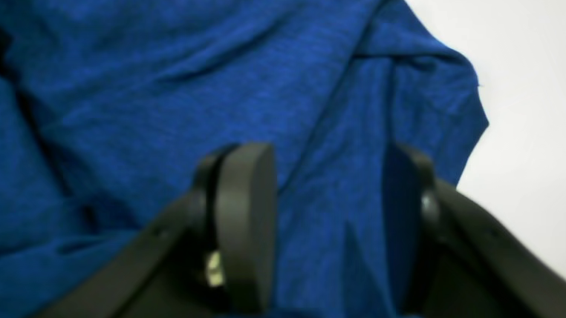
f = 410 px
point x=119, y=308 or point x=8, y=55 in front - point x=119, y=308
distance point x=8, y=55 to point x=56, y=313 - 18 cm
point x=344, y=154–point x=192, y=270 distance - 12 cm
viewer distance to point x=192, y=270 - 9 cm
point x=397, y=82–point x=525, y=266 distance - 14 cm
